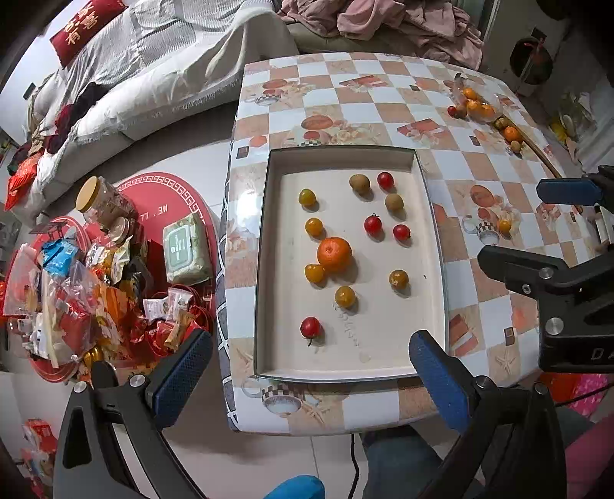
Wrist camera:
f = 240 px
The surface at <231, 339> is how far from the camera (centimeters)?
About 27.0 centimeters.
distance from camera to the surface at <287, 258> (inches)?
About 11.3 inches.
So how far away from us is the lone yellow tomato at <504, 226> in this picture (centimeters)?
About 26.2 centimeters.
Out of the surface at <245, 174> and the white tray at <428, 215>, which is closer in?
The white tray at <428, 215>.
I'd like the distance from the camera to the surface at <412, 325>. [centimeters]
About 25.2 centimeters.
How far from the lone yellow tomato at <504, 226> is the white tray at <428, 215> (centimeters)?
About 14.1 centimeters.
